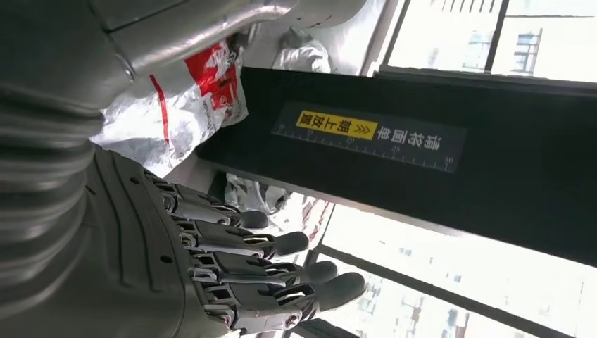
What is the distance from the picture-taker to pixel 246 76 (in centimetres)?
45.7

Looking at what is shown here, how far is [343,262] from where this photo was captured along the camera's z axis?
106.87 inches

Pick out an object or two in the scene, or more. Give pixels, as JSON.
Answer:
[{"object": "parcel", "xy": [180, 105]}]
